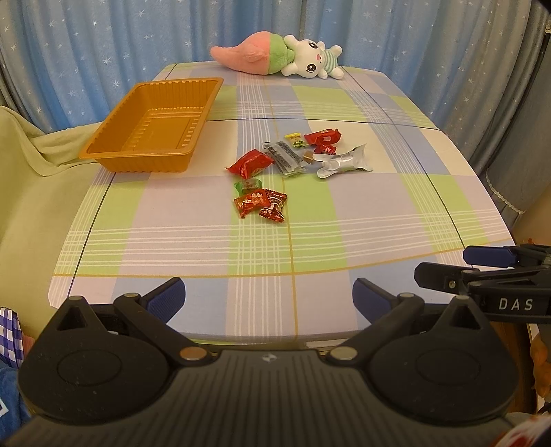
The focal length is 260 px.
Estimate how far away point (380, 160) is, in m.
0.450
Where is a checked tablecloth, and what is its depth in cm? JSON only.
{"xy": [378, 213], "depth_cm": 36.9}
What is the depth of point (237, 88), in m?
0.606
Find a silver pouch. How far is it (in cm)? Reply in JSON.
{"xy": [343, 160], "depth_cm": 40.8}
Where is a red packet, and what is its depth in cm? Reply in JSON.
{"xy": [250, 163], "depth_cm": 38.6}
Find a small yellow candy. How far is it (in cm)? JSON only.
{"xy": [296, 139], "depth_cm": 45.6}
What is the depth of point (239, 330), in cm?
25.9
